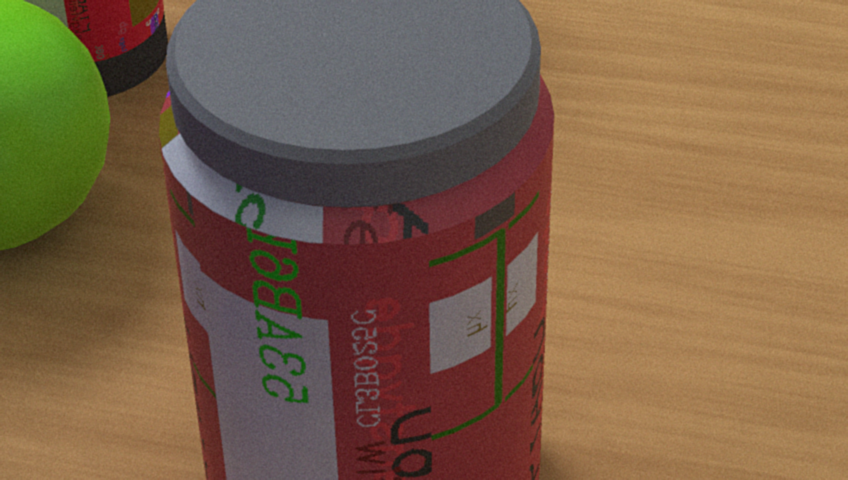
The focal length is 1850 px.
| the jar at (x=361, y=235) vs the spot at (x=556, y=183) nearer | The jar at (x=361, y=235). |
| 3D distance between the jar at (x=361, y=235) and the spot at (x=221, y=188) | 1.3 in. |
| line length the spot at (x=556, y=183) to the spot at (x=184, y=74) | 8.4 in. |
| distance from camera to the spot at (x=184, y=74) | 15.1 in. |
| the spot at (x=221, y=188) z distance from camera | 15.0 in. |
